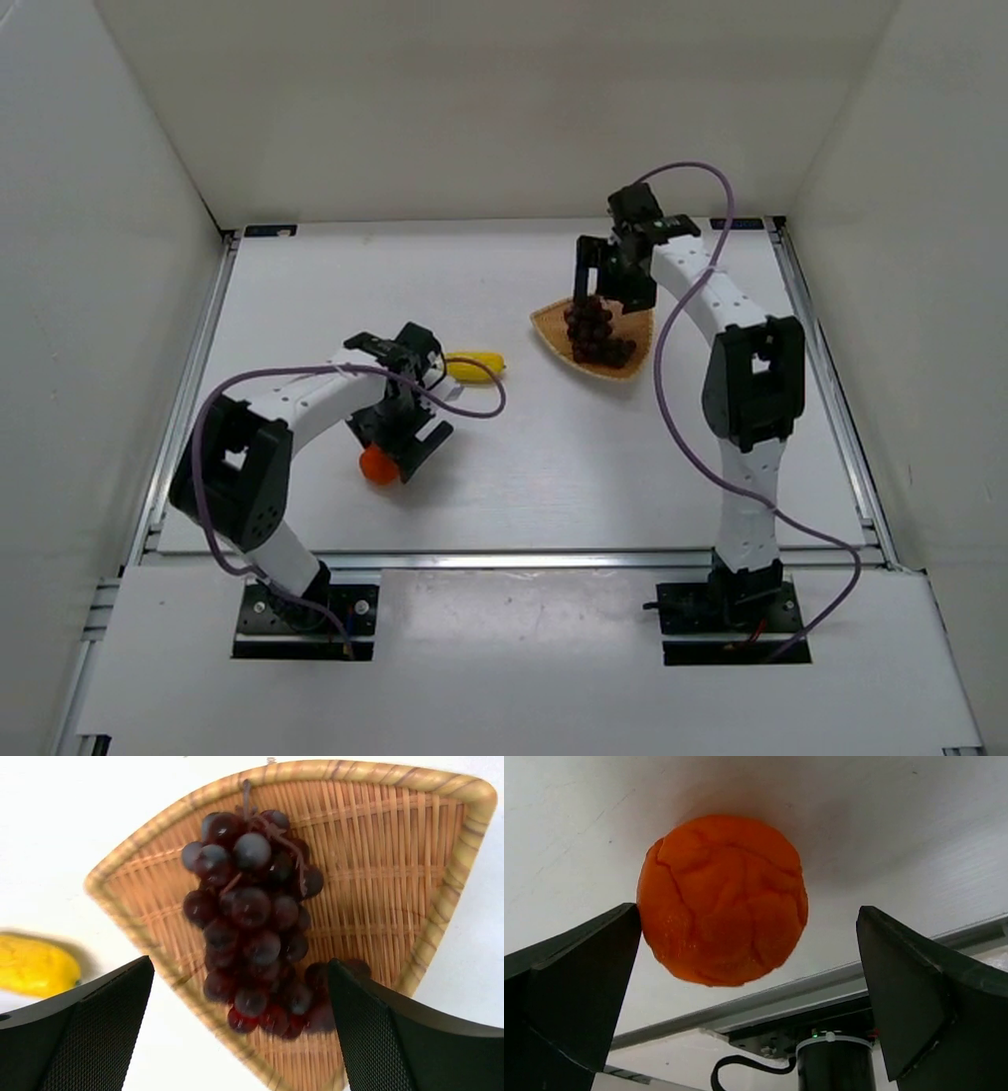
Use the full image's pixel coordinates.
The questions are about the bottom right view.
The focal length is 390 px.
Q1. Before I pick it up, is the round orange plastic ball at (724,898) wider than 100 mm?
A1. No

